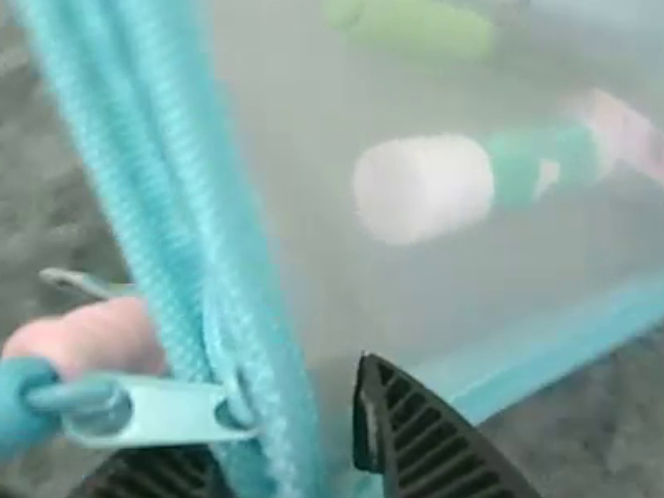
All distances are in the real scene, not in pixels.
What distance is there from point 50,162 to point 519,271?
0.14 m

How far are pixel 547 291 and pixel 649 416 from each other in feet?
0.20

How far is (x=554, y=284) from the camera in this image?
0.21 metres

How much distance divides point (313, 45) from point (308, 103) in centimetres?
1.5

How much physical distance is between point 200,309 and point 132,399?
1.6 cm

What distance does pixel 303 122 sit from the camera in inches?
6.72

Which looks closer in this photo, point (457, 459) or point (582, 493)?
point (457, 459)

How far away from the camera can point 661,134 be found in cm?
23.1

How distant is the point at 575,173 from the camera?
217 mm

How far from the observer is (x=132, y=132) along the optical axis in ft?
0.33

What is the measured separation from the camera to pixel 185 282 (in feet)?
0.35

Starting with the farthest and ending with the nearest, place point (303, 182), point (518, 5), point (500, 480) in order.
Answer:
point (518, 5)
point (303, 182)
point (500, 480)

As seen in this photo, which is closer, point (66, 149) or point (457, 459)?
point (457, 459)

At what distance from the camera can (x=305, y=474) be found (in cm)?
11.3

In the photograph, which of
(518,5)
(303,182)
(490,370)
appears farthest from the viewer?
(518,5)

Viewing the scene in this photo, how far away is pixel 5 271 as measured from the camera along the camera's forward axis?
0.682ft

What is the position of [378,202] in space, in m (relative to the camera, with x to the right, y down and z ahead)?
(0.011, -0.011, 0.181)

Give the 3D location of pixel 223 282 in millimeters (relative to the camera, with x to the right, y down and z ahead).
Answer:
(-15, 5, 103)

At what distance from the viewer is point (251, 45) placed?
165mm

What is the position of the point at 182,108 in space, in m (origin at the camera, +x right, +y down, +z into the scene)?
(-0.020, -0.019, 0.101)

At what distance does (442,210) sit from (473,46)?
0.157 ft

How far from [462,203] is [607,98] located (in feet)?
0.22

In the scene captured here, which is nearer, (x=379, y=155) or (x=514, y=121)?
(x=379, y=155)
